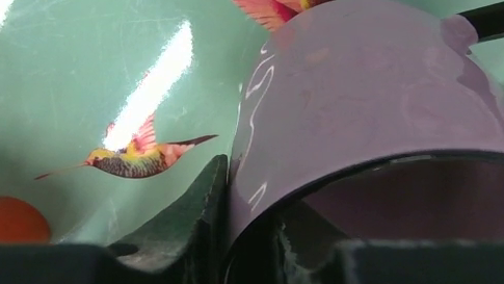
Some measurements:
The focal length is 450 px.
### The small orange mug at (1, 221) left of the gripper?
Yep

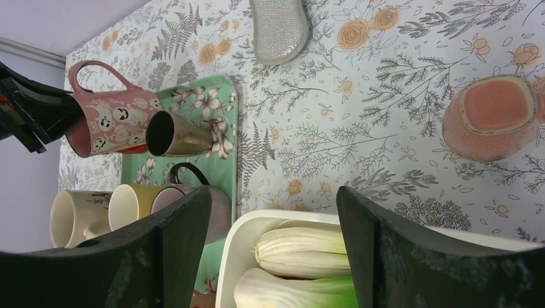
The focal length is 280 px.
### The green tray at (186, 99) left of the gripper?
Yep

